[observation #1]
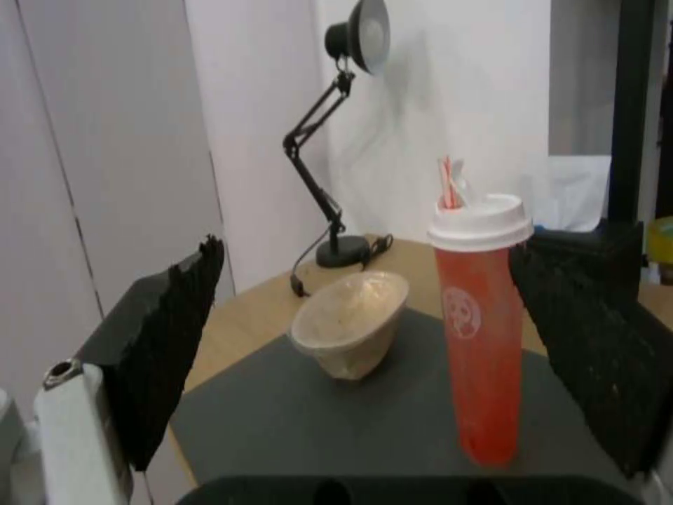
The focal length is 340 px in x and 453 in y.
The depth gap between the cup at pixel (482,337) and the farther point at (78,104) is 61.9 cm.
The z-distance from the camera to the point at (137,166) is 101.5 cm.
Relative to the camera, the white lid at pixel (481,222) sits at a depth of 27.8 cm.
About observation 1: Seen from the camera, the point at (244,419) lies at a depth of 45.6 cm.
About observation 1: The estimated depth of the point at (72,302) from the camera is 96.9 cm.
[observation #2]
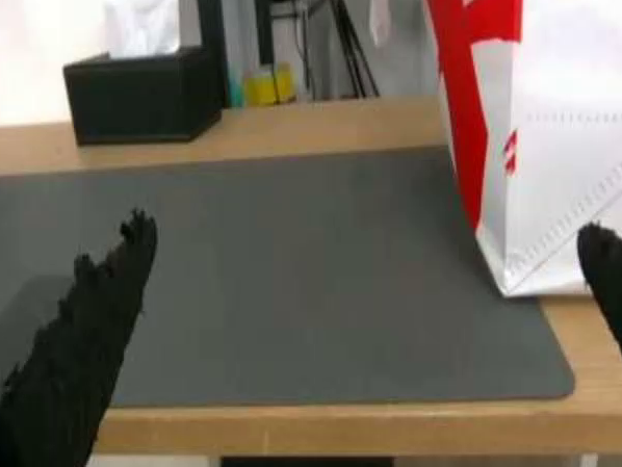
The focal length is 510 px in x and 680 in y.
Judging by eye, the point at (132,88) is 76.5 cm from the camera.
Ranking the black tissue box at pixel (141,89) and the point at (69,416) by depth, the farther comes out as the black tissue box at pixel (141,89).
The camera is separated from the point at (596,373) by 30.3 cm.
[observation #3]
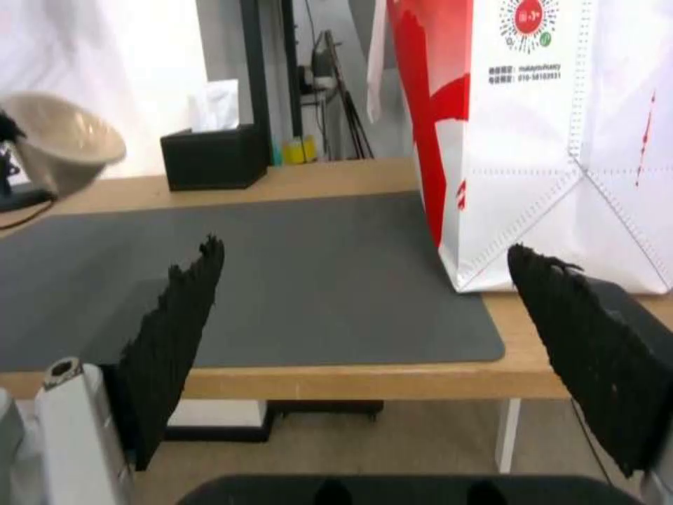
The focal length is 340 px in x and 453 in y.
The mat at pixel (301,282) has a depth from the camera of 42.3 cm.
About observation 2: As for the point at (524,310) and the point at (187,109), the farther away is the point at (187,109).
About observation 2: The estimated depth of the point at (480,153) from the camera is 36.0 cm.
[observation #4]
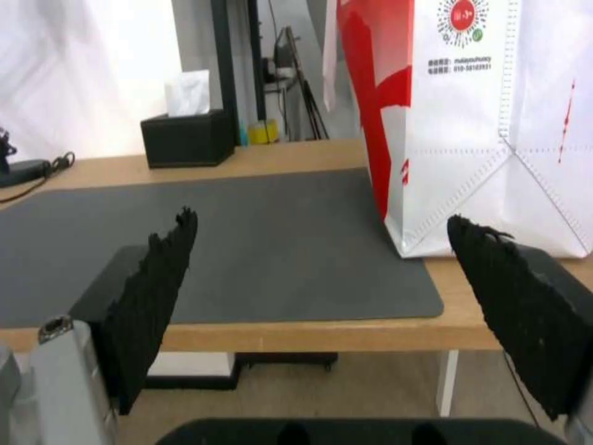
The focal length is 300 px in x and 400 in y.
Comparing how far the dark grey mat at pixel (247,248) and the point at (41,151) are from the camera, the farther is the point at (41,151).
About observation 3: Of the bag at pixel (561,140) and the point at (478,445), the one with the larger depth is the point at (478,445).
